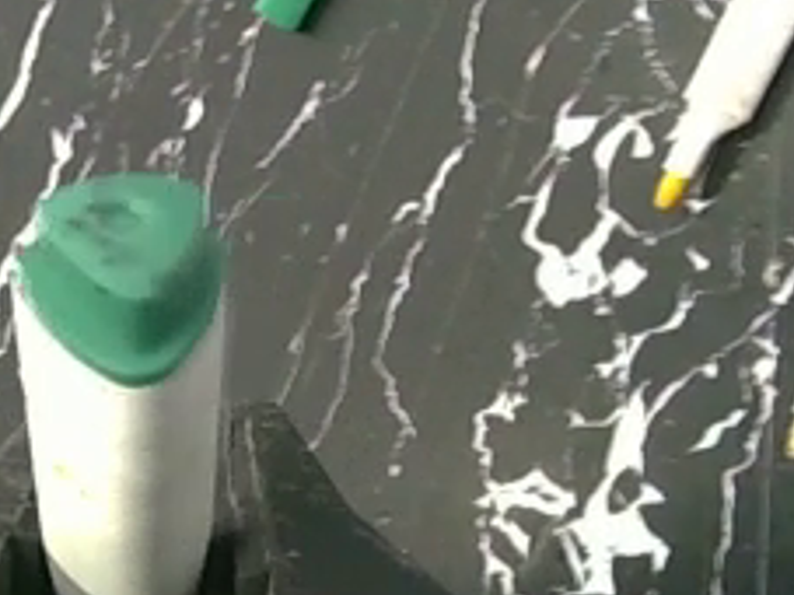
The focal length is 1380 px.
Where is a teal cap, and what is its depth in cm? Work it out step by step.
Location: (124, 264)
Opposite edges: (120, 176), (120, 383)
Size in pixels = 383 - 176 = 207 px
Real size ≈ 1.2 cm
Distance = focal length × real size / size in pixels = 1380 × 1.2 / 207 = 8.0 cm
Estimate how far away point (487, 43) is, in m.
0.304
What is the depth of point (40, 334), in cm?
8.3
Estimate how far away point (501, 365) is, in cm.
28.9
